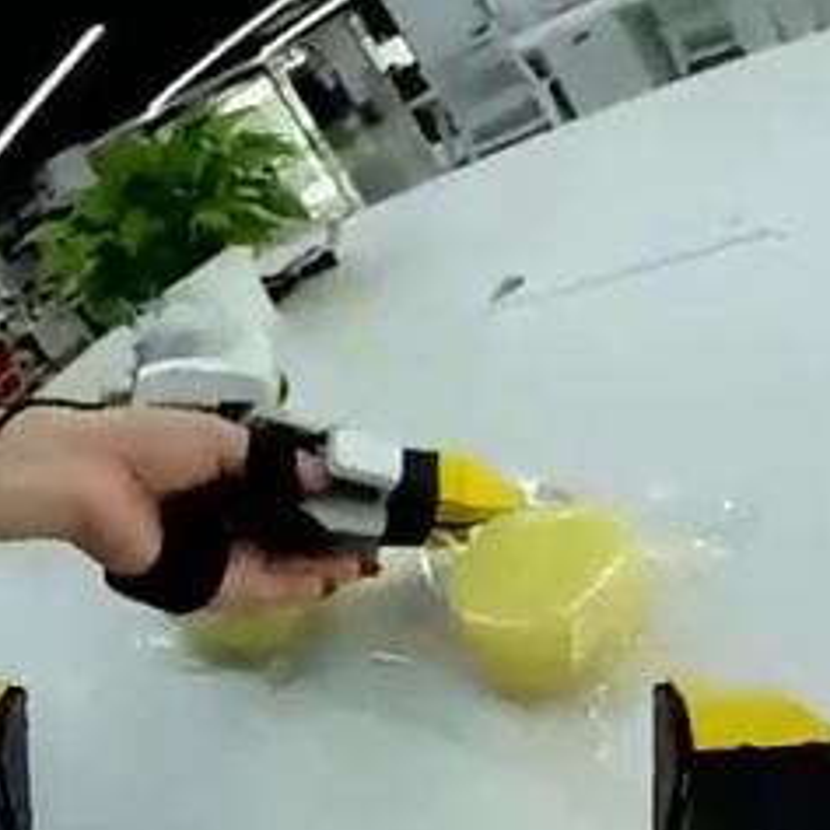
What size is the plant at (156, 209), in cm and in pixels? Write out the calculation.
Actual size ≈ 35.6 cm
Edge pixels: (48, 270), (280, 140)
Apparent size = √((280 − 48)² + (270 − 140)²) = 266 px
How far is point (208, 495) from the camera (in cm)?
30.5
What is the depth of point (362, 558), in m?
0.33
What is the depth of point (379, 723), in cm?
29.3
